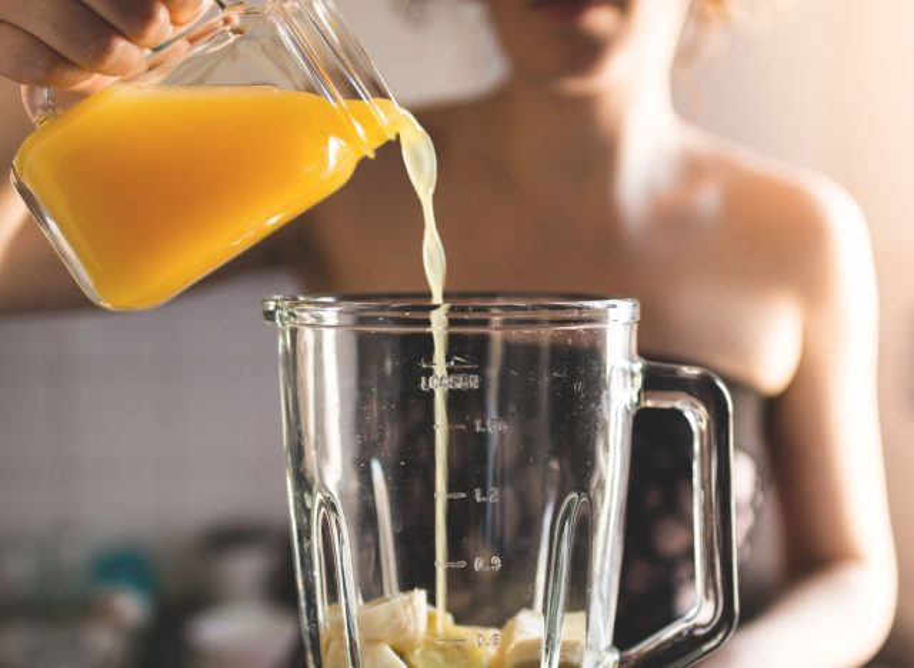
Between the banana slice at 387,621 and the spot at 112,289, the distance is 16.0 centimeters.
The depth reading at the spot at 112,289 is 62.9 centimeters.
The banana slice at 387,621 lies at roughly 60.8 centimeters from the camera.
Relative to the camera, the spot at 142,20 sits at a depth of 62.5 centimeters.
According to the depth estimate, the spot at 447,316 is 58.9 centimeters from the camera.
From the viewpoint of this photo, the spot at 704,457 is 64.2 centimeters away.
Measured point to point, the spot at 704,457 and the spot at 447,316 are 12.3 centimeters apart.
